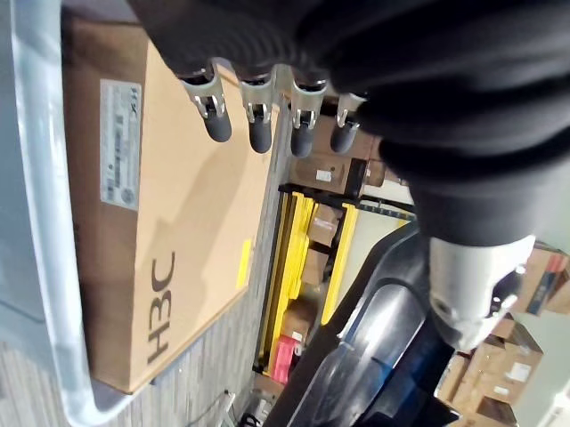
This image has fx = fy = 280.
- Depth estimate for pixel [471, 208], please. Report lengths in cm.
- About 6.1 cm.
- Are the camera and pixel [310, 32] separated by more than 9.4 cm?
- No.
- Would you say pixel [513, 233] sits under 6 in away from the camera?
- Yes.
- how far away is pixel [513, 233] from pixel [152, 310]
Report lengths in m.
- About 0.352 m.
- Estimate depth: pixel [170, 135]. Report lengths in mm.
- About 275 mm.
